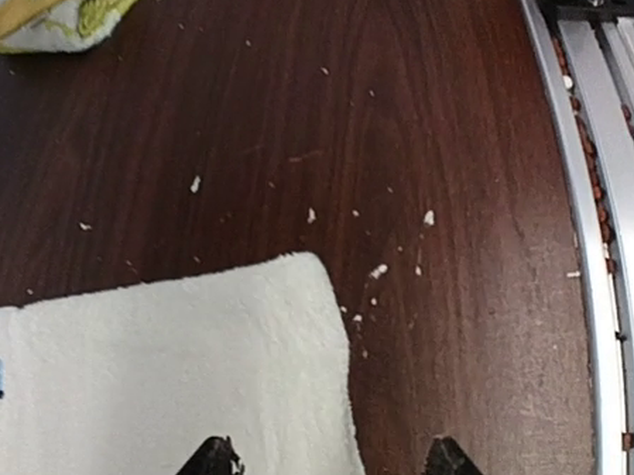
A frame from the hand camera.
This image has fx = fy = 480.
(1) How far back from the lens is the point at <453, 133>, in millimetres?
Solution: About 222mm.
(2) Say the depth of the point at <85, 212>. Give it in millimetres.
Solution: About 243mm.
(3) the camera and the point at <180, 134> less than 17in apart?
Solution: Yes.
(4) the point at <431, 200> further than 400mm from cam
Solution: No.
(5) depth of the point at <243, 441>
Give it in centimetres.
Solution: About 16.8cm.
